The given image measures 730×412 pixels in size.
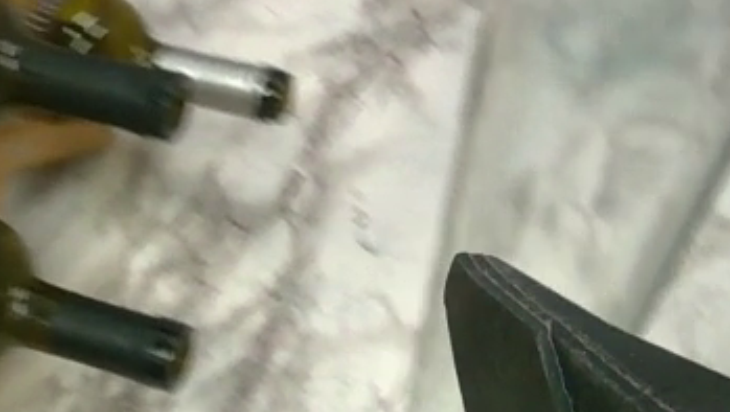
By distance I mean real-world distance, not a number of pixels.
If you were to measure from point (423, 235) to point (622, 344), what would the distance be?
1.306 feet

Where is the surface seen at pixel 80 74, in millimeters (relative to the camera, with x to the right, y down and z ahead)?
(-116, -54, 357)

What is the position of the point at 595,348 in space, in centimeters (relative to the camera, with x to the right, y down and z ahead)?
(2.5, 1.6, 10.7)

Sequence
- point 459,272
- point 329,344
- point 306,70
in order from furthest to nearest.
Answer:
point 306,70 > point 329,344 > point 459,272

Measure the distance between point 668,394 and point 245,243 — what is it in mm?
419

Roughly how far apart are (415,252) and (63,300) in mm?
198

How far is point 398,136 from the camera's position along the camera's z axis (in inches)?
21.49

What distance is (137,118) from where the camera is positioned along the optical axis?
0.354 meters

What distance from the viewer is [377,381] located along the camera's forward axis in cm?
45.8

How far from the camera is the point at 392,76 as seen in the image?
574mm

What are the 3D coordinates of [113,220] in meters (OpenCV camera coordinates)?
(-0.145, 0.009, 0.508)

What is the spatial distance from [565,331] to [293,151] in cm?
43.5

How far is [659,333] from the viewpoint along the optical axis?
47.7 cm

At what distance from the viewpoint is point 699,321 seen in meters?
0.482

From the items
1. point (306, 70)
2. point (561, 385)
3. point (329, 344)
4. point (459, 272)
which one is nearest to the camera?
point (561, 385)

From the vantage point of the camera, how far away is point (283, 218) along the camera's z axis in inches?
20.14

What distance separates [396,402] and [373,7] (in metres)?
0.277

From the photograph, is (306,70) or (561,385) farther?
(306,70)

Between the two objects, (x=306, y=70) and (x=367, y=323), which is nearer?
(x=367, y=323)

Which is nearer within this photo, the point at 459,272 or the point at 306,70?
the point at 459,272

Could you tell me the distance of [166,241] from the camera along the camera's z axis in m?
0.501

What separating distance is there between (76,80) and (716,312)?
1.097 feet

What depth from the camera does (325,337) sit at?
1.542 ft
